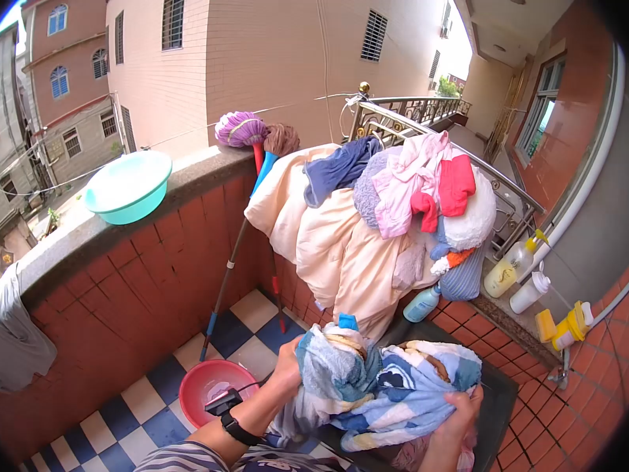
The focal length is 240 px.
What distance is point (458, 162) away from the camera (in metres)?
0.537

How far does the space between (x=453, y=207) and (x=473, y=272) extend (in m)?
0.213

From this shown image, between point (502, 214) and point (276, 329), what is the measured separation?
1871 mm

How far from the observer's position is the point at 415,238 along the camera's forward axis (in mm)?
656

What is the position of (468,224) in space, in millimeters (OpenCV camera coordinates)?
(378, -27, 506)

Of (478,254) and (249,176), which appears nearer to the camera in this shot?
(478,254)

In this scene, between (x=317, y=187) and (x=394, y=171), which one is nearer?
(x=394, y=171)

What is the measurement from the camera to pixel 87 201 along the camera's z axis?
50.3 cm

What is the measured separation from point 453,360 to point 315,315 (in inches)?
47.37

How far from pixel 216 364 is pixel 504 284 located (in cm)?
131.7

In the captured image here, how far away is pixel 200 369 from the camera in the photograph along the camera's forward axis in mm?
998

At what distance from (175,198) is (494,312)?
115.3 cm

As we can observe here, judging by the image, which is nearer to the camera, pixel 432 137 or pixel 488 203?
pixel 488 203

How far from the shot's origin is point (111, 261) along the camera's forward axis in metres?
0.606

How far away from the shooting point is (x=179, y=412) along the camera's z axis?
91.1cm

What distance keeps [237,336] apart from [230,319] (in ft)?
0.388

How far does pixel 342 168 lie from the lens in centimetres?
74.2

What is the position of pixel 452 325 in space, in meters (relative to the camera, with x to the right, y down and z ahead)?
(0.523, 0.333, 0.752)

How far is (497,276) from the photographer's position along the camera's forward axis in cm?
56.0

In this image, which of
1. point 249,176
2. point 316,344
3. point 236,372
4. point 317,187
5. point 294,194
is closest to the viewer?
point 316,344

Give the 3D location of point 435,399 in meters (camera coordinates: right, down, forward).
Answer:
(0.174, 0.228, 0.249)

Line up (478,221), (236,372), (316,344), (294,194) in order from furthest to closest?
(236,372)
(294,194)
(478,221)
(316,344)

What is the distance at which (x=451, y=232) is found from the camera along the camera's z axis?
1.738 ft
